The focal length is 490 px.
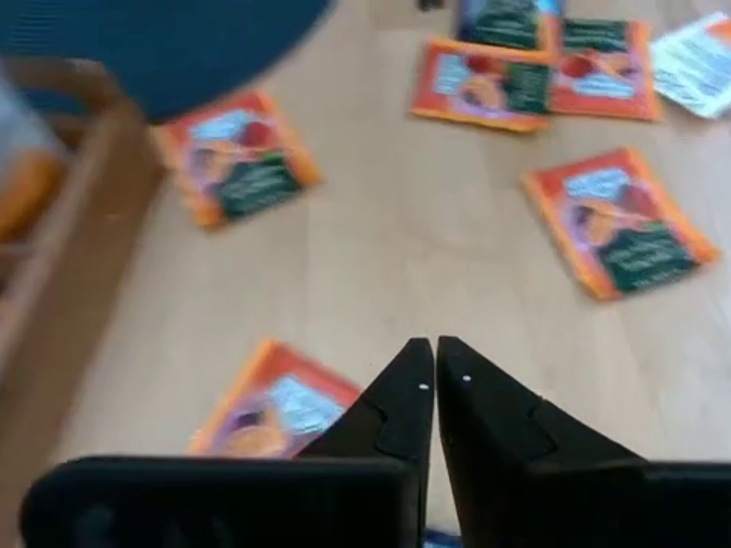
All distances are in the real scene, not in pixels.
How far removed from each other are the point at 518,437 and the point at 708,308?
207 mm

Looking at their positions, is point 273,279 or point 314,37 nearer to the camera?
point 273,279

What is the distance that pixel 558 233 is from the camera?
235 mm

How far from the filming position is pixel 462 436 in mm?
72

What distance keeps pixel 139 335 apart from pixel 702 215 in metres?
0.275

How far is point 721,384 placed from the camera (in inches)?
7.96

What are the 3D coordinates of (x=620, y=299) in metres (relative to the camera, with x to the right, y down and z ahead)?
(0.116, 0.011, 0.221)

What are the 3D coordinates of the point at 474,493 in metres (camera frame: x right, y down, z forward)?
(0.015, 0.030, 0.067)

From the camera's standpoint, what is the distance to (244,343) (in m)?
0.214

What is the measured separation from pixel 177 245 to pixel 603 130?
0.768ft

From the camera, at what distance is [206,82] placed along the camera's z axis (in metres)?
0.287

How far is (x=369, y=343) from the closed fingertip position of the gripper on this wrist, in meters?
0.105

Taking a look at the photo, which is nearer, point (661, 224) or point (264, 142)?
point (661, 224)

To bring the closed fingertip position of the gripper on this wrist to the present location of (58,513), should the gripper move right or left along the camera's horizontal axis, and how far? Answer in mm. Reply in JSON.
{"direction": "left", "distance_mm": 34}

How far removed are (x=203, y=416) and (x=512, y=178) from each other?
0.610 ft

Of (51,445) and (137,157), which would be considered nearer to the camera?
(51,445)

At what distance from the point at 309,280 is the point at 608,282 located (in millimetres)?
136

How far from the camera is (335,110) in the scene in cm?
27.9

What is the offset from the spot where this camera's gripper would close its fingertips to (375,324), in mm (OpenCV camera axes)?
(-8, 2, 108)

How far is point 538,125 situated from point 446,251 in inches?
3.79

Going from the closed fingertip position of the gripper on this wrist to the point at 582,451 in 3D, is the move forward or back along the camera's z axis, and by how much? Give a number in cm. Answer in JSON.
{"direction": "back", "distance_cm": 5.0}

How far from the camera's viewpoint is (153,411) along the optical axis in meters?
0.200

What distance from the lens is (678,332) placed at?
21.4 centimetres

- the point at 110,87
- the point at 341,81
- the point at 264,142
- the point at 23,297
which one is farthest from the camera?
the point at 341,81

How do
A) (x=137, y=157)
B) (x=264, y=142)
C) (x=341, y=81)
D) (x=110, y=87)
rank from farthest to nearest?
(x=341, y=81)
(x=264, y=142)
(x=137, y=157)
(x=110, y=87)

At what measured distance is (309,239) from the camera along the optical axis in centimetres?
23.8

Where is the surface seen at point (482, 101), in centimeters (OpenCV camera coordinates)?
(6.6, -9.7, 27.6)
